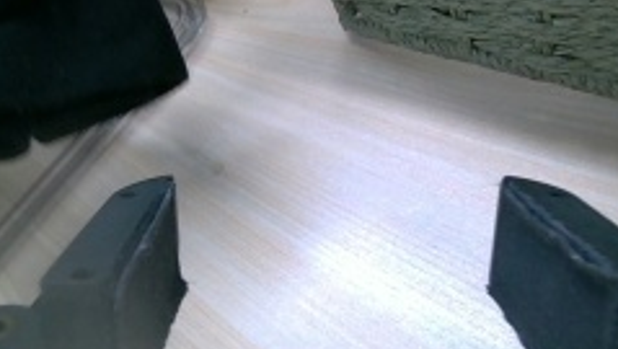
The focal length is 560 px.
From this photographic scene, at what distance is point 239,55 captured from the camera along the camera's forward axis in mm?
257

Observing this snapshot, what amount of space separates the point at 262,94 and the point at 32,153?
0.13 metres

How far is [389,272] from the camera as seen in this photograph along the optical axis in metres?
0.17

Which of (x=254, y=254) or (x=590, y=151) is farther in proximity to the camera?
(x=254, y=254)

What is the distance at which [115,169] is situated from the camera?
0.25 meters

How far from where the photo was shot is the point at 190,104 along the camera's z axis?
0.25m

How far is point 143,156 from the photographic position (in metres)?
0.24

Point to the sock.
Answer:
(40, 14)

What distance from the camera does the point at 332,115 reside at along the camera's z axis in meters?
0.21

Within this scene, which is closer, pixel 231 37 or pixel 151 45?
pixel 151 45

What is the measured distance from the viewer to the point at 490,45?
184 mm

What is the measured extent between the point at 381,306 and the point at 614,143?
0.08 m

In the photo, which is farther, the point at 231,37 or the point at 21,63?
the point at 231,37

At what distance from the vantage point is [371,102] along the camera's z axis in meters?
0.21

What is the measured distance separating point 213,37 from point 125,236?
0.21 m

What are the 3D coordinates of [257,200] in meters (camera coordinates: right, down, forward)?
(-0.019, 0.009, 0.204)

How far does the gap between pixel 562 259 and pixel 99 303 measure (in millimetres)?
61

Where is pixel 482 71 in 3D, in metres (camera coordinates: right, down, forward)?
(0.059, -0.035, 0.195)
